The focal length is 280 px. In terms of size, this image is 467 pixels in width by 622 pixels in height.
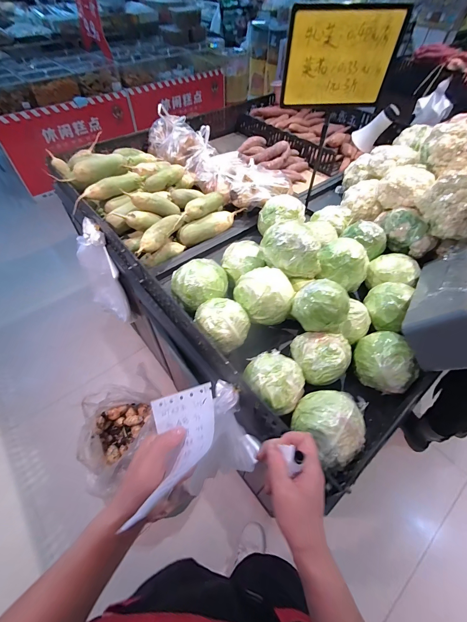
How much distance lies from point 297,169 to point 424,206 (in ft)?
2.25

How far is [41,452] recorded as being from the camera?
54.85 inches

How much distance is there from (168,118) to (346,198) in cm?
84.8

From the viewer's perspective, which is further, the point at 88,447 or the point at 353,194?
the point at 88,447

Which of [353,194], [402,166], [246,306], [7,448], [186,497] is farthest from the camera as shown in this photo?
[7,448]

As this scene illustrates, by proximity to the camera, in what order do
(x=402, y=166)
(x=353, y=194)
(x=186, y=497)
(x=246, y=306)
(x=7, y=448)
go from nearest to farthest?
(x=246, y=306) → (x=402, y=166) → (x=353, y=194) → (x=186, y=497) → (x=7, y=448)

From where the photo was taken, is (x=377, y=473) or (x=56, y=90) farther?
(x=56, y=90)

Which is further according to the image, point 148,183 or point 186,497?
point 186,497

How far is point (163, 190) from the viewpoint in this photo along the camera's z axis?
1.09 m

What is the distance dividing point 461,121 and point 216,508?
1.71 m

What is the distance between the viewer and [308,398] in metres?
0.60

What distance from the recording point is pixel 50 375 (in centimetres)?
157.8

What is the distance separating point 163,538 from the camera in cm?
116.2

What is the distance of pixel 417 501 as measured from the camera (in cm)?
125.0

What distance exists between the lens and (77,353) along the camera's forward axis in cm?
162.1

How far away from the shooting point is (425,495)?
49.44 inches

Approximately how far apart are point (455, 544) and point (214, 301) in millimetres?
1439

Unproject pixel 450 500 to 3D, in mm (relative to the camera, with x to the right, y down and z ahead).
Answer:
(949, 829, 1222)

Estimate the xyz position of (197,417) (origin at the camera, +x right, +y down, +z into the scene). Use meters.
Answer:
(-0.042, 0.125, 0.329)

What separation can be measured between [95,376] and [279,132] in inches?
66.10

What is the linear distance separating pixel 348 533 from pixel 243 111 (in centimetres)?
218.6

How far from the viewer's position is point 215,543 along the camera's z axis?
3.827 ft

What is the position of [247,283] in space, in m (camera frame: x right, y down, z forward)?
(0.037, -0.072, 0.724)
